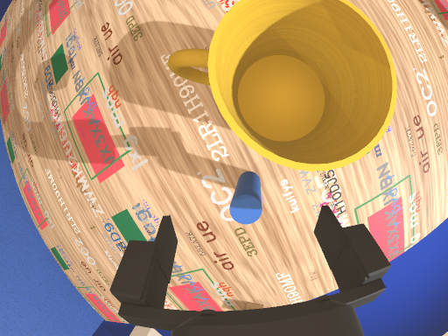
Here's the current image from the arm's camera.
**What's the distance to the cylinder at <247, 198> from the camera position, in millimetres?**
126

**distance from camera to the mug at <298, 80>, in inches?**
6.2

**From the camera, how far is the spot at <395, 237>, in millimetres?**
174

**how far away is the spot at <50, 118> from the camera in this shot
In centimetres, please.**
21.6

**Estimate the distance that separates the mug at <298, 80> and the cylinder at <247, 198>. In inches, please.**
4.6

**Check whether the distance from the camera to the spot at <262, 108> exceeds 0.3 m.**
No.

